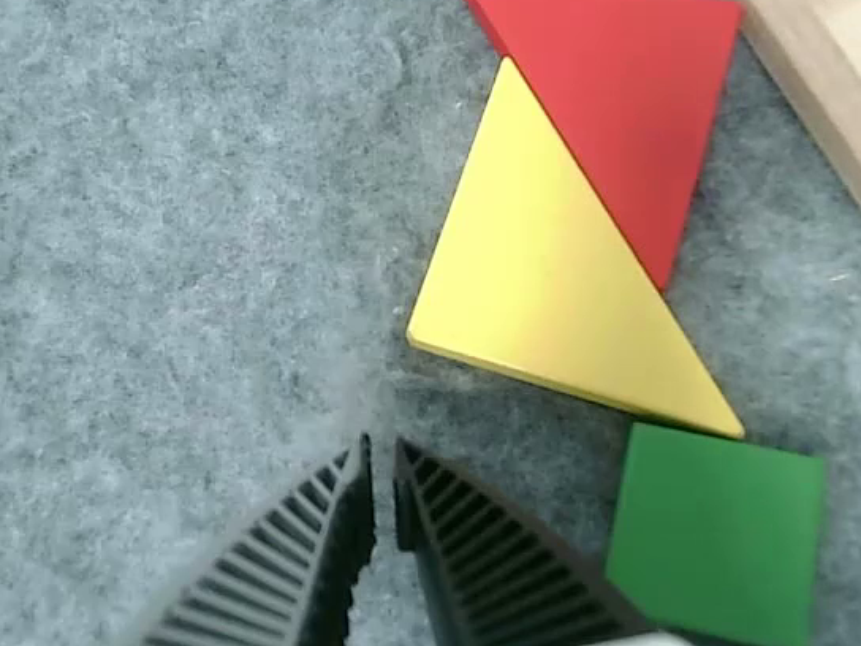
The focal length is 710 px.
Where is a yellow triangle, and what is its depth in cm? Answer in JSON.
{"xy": [535, 293], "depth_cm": 14.2}
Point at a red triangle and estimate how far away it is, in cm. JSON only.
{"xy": [624, 62], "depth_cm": 15.3}
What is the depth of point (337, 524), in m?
0.103
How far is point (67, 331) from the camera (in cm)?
16.3
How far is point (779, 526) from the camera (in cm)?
12.4
